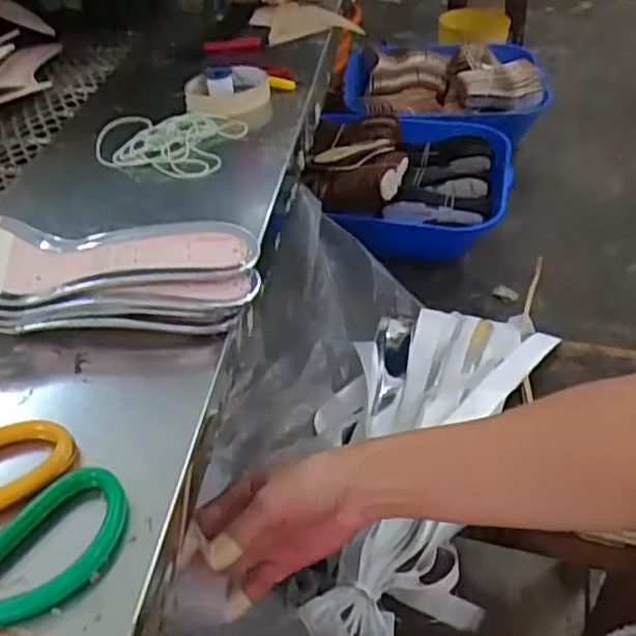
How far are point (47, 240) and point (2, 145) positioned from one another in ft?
0.95

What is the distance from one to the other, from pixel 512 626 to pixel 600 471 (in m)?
0.75

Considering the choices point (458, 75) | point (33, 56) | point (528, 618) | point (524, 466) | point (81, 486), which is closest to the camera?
point (81, 486)

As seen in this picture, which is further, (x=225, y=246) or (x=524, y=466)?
(x=225, y=246)

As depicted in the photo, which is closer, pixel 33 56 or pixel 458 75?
pixel 33 56

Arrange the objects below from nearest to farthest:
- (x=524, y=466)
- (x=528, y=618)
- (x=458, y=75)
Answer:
(x=524, y=466) → (x=528, y=618) → (x=458, y=75)

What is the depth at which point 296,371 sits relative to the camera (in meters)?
1.23

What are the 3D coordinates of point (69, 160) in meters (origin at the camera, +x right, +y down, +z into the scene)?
(-0.220, -0.140, 0.599)

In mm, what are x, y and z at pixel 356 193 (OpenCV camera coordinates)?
(88, -282, 1523)

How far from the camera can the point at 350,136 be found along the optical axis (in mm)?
1716

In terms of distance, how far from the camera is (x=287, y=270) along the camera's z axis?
3.905ft

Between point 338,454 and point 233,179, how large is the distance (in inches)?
10.73

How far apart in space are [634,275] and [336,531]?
145.7 cm

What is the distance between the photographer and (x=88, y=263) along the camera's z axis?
419 mm

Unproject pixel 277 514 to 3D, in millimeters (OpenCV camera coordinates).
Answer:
(-25, 119, 411)

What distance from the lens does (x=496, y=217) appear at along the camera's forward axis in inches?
61.48

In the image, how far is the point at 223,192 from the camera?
57.8 cm

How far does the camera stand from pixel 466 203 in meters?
1.60

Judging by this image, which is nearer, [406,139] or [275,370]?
[275,370]

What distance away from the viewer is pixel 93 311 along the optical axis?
40.2cm

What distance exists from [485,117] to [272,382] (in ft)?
3.66

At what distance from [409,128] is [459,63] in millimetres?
402

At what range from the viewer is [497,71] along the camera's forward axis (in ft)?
6.19
